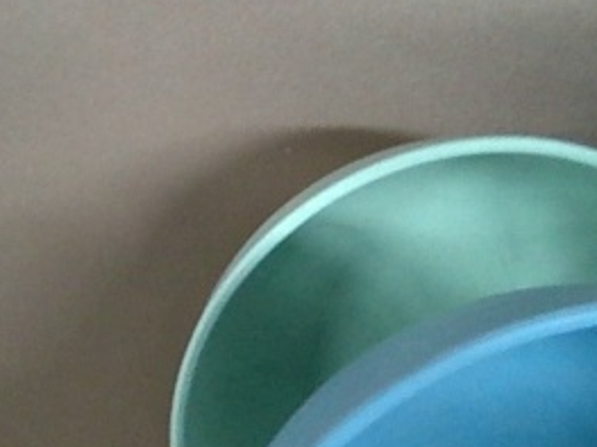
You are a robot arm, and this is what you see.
Input: Work out whether the spot at pixel (119, 420) or the spot at pixel (246, 314) is the more distant one.
Output: The spot at pixel (119, 420).
Input: What's the depth to the green bowl near (439, 257) in centimetres?
Output: 22.4 cm.
Input: How far from the camera would you say the spot at pixel (459, 96) is in centimetres?
Output: 23.0 cm.
Input: Quick one: depth of the spot at pixel (64, 225) in centimetres?
Output: 22.6 cm.
Input: Tell me: the spot at pixel (112, 418) or the spot at pixel (534, 171), which is nearer the camera?
Output: The spot at pixel (534, 171).
Input: distance the green bowl near (439, 257) and the spot at pixel (459, 96)
Give it in centimetres.
Output: 4.1 cm.
Input: Please estimate how far the spot at pixel (112, 418) lies from the spot at pixel (246, 314). Give it in centimetres.
Output: 6.2 cm.
